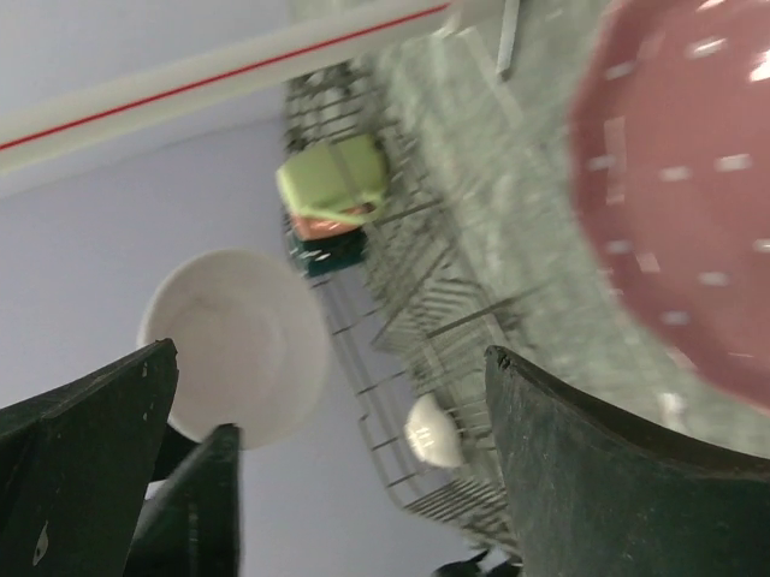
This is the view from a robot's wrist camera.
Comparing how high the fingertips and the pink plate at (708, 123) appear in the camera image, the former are lower.
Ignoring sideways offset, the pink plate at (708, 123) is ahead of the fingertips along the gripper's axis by 3.7 in.
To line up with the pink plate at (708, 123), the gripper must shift right.
